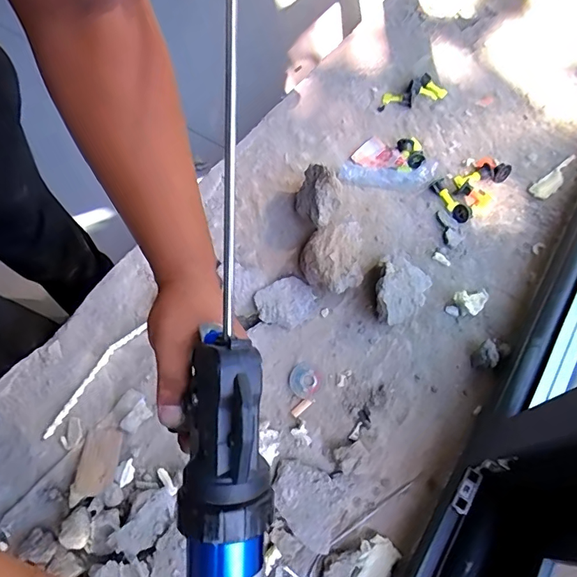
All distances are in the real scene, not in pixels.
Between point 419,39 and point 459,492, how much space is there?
96.6 centimetres

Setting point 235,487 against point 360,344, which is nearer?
point 235,487

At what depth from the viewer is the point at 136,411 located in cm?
60.2

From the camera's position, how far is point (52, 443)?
587 millimetres

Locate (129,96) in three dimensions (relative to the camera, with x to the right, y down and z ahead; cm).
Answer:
(-12.9, -15.6, 36.7)

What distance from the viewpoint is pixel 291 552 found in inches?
20.95

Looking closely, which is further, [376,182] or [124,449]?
[376,182]

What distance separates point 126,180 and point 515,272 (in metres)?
0.617

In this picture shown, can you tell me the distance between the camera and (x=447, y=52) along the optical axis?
1008mm

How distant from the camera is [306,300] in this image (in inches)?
26.39

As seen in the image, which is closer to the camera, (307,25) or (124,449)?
(124,449)

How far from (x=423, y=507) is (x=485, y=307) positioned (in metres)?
0.316

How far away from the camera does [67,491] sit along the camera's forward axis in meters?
0.553

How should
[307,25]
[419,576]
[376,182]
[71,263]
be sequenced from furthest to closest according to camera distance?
[307,25] > [71,263] > [376,182] > [419,576]

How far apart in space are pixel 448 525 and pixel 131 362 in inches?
17.92

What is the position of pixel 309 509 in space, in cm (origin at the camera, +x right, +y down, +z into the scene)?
(2.5, 26.3, 53.8)

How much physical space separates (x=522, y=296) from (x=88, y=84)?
25.89 inches

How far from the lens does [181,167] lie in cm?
38.9

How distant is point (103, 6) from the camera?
0.347 metres

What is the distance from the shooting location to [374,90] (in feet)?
3.058

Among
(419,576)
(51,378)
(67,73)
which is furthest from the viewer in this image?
(51,378)

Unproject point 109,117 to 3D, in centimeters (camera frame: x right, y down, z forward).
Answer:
(-14.8, -14.2, 37.4)

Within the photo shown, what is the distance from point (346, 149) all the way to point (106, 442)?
632 millimetres
